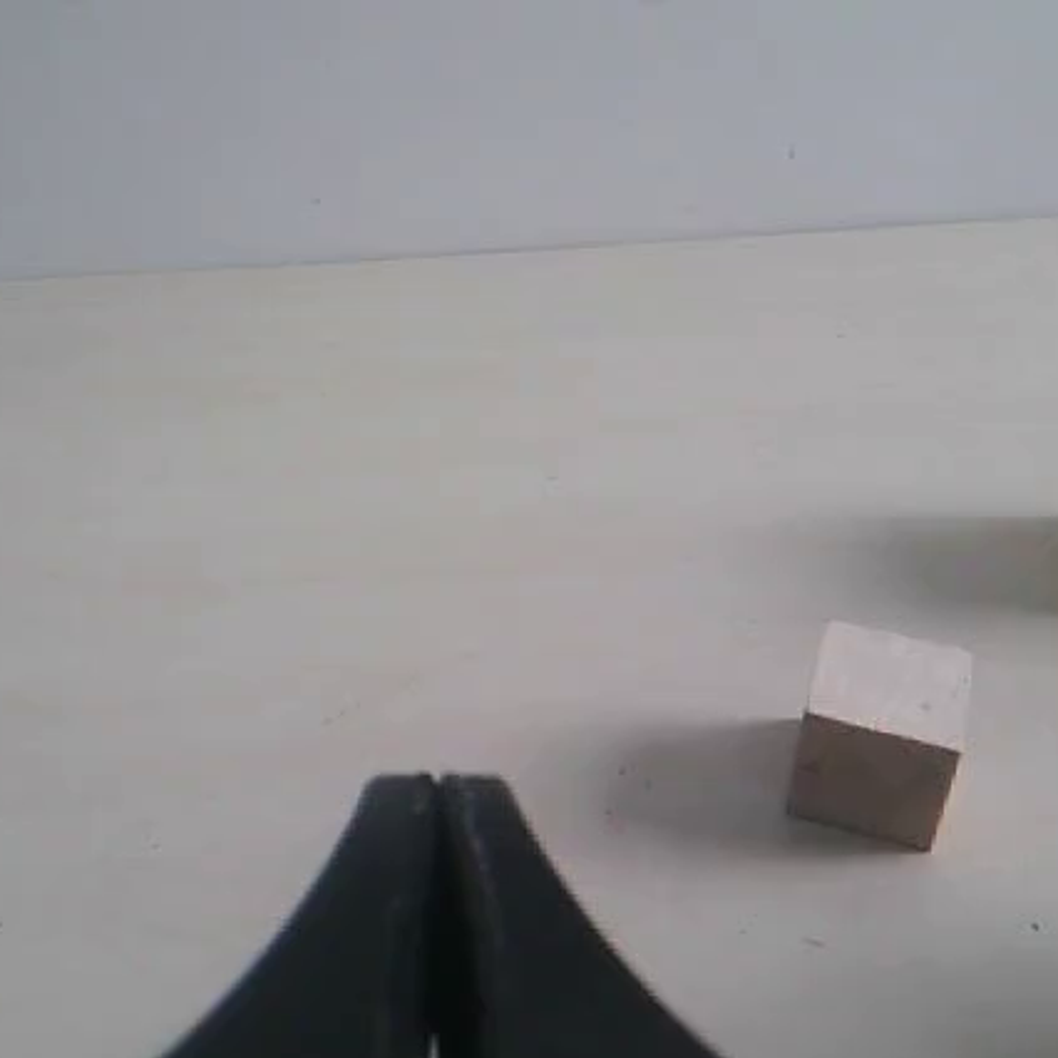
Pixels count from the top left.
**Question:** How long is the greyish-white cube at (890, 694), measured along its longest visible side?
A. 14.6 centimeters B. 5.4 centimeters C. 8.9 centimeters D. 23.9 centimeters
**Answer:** B. 5.4 centimeters

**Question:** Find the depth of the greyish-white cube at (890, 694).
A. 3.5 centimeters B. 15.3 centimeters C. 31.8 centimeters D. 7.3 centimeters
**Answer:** C. 31.8 centimeters

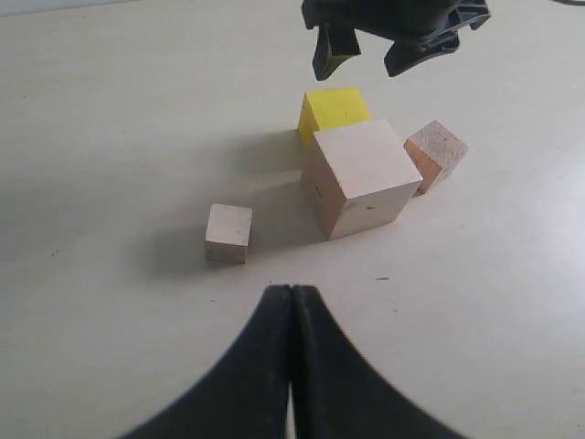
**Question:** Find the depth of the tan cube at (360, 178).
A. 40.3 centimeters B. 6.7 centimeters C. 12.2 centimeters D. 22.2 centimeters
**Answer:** A. 40.3 centimeters

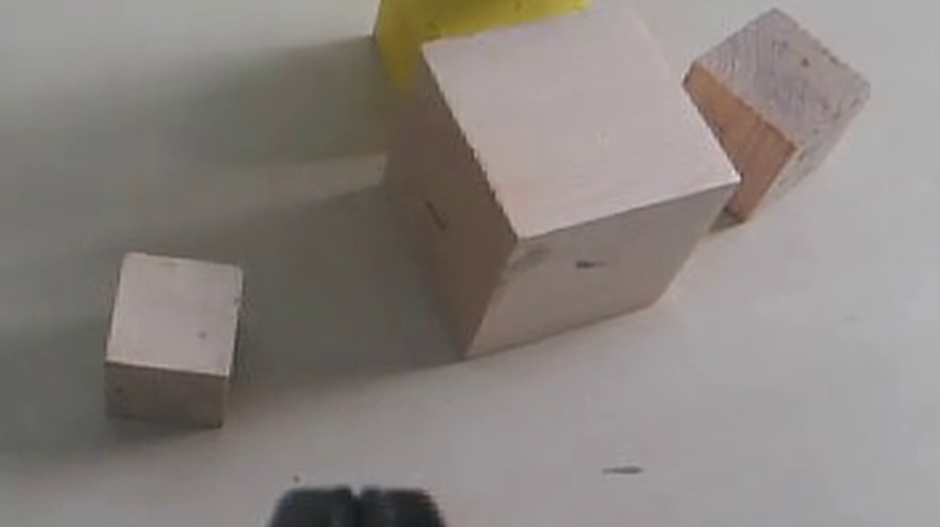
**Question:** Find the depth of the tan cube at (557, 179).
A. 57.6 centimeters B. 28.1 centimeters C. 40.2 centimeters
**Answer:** C. 40.2 centimeters

